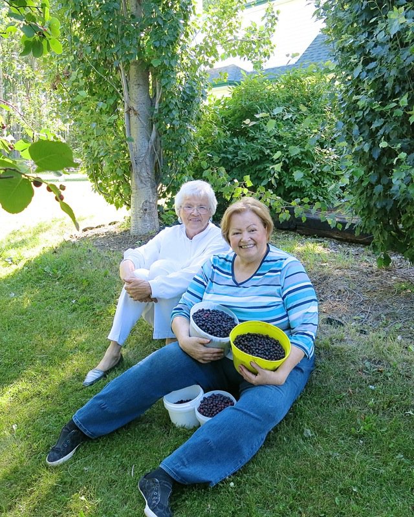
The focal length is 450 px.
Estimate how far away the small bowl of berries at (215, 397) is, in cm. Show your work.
Endpoints: (196, 419), (233, 396)
Real span ≈ 21.4 cm
Apparent span = sqrt((233 - 196)^2 + (419 - 396)^2) = 44 px
Depth = focal length * real span / apparent span = 450 * 21.4 / 44 = 218.9 cm
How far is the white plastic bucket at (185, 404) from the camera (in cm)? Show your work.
Endpoints: (188, 386), (188, 429)
Real span ≈ 22.1 cm
Apparent span = 429 - 386 = 43 px
Depth = focal length * real span / apparent span = 450 * 22.1 / 43 = 231.3 cm
